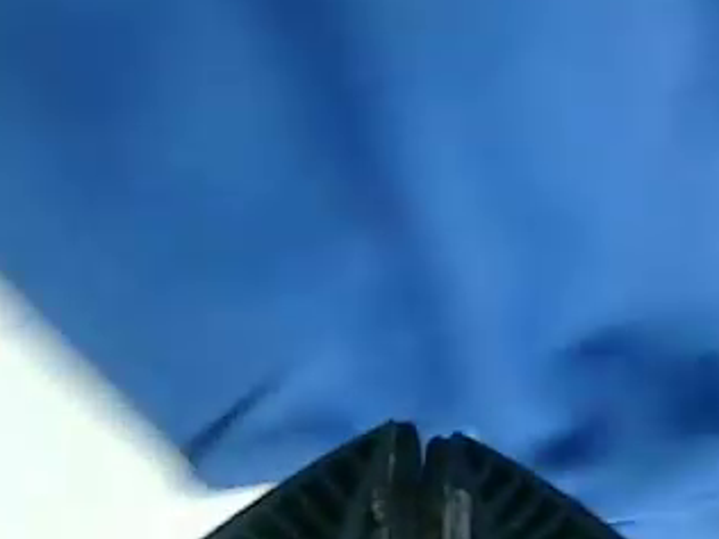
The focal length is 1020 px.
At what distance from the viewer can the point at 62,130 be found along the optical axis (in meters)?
0.194

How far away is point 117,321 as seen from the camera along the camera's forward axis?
0.679ft

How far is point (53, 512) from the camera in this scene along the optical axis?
0.732ft

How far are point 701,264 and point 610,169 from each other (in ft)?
0.089

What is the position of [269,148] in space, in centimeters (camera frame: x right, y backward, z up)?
(-1.6, -19.3, 2.2)

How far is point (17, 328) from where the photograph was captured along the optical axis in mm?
209

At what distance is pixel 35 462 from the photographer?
0.719 ft

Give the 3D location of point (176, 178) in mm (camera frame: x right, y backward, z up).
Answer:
(-33, -196, 17)

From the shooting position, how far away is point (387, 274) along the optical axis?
0.653 feet

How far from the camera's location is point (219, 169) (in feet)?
0.639

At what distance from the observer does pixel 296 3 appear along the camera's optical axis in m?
0.183

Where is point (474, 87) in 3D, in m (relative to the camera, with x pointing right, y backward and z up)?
(0.021, -0.186, 0.033)

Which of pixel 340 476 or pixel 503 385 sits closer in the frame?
pixel 340 476

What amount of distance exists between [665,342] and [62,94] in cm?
12.2

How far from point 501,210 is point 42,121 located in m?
0.084

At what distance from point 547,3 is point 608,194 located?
37mm

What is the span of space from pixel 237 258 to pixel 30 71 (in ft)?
0.156

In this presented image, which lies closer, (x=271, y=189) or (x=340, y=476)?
(x=340, y=476)

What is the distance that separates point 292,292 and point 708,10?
0.093 m

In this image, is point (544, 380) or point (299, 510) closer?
point (299, 510)

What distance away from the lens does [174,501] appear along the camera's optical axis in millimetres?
220
